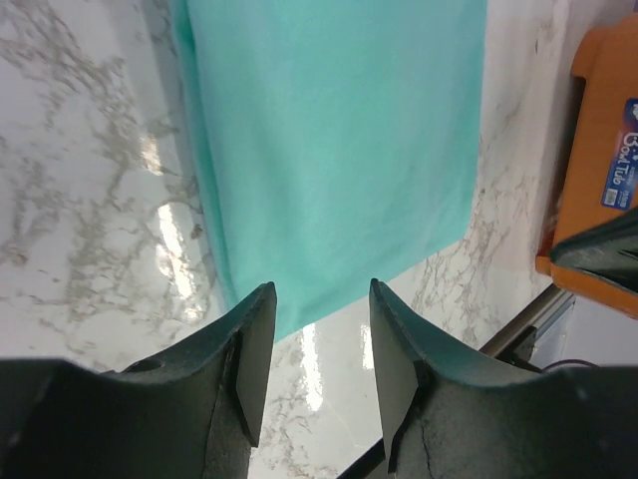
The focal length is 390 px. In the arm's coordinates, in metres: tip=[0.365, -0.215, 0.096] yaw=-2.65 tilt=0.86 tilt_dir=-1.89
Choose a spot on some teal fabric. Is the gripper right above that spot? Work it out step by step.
Teal fabric: pixel (333, 110)
Where the gripper would land: (235, 245)
Gap right in the picture ~ 0.065 m
Gap up in the picture ~ 0.064 m
Picture right, in the arm's axes = (cos(yaw), sin(yaw)) = (cos(-2.65), sin(-2.65)) = (-0.882, -0.472)
Picture up, in the arm's axes = (-sin(yaw), cos(yaw)) = (0.472, -0.882)
Move = gap right * picture right + gap up * picture up = 0.065 * (-0.882, -0.472) + 0.064 * (0.472, -0.882) = (-0.027, -0.087) m
New position = tip + move = (0.365, -0.215) + (-0.027, -0.087) = (0.338, -0.302) m
Distance to move = sqrt((-0.027)**2 + (-0.087)**2) = 0.091 m
Lined up (within 0.02 m)? 0.091 >= 0.02, so no
